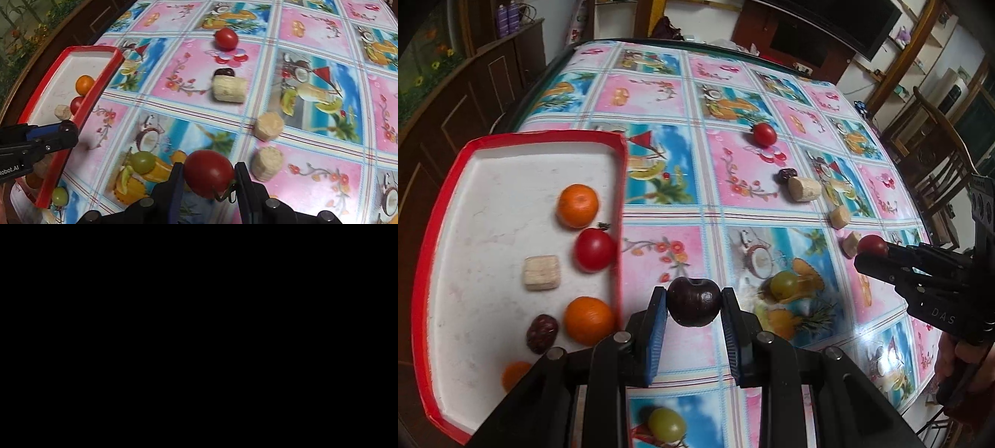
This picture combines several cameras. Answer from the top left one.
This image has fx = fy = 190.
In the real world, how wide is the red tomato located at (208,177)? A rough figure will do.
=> 3 centimetres.
